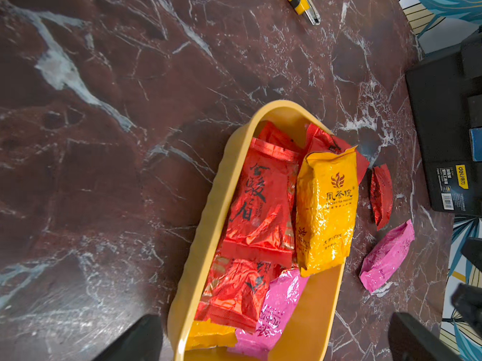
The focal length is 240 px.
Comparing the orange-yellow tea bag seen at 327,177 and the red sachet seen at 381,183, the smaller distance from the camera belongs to the orange-yellow tea bag.
